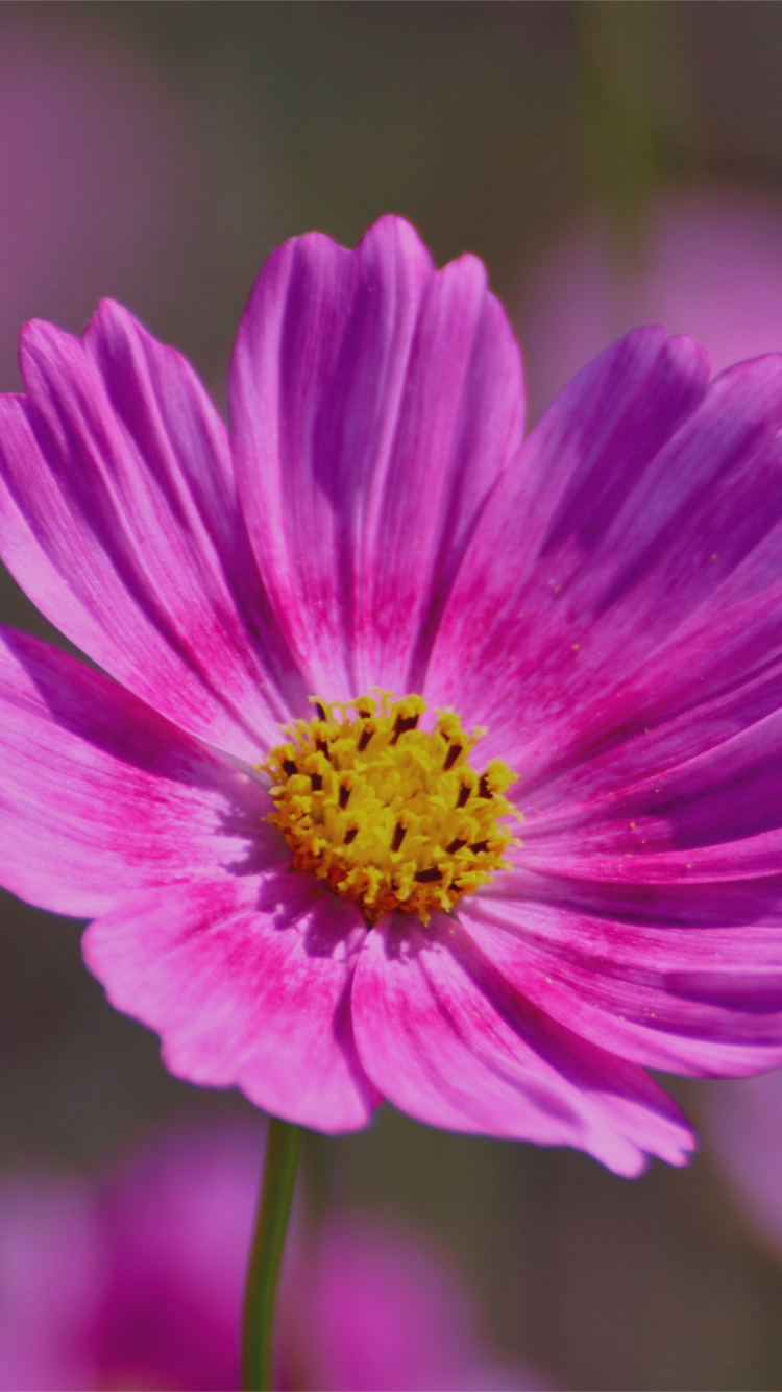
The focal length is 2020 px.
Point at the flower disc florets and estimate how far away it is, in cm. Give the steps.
Position in the image: (388, 807)
Opposite edges: (279, 745), (506, 867)
Size in pixels = sqrt((506 - 279)^2 + (867 - 745)^2) = 258 px
True size: about 1.4 cm
Depth = focal length * true size / size in pixels = 2020 * 1.4 / 258 = 11.0 cm
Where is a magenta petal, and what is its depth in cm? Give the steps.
Position in the image: (369, 442)
Opposite edges: (352, 693), (386, 217)
Size in pixels = sqrt((386 - 352)^2 + (693 - 217)^2) = 477 px
True size: about 2.7 cm
Depth = focal length * true size / size in pixels = 2020 * 2.7 / 477 = 11.4 cm
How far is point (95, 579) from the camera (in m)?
0.106
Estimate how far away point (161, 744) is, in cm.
10.7
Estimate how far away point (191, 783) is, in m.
0.108
